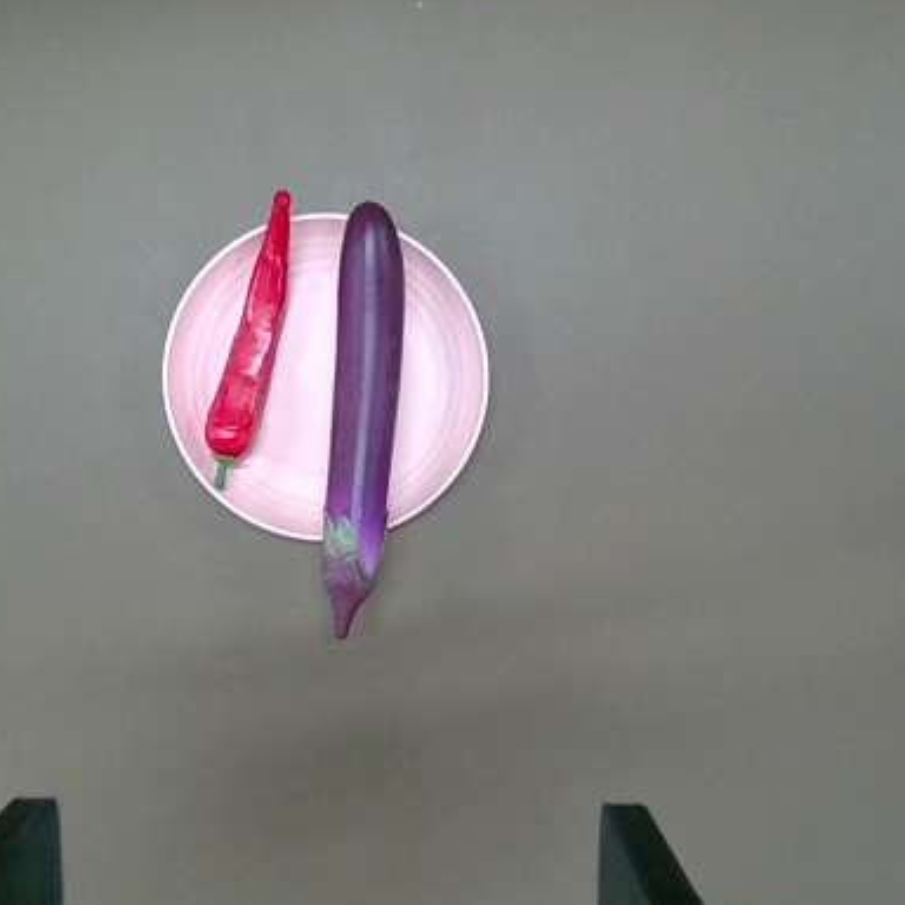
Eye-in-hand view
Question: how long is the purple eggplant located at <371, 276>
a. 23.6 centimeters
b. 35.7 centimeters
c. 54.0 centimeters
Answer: a

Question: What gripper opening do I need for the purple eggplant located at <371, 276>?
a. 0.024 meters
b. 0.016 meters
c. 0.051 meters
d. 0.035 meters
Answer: d

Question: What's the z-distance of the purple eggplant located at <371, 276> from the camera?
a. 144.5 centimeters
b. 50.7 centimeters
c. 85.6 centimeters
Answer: b

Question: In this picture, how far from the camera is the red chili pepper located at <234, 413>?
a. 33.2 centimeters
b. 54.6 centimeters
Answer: b

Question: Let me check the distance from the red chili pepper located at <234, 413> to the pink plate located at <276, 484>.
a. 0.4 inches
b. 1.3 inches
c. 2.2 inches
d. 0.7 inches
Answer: c

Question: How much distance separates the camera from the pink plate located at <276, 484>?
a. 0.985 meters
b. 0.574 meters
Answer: b

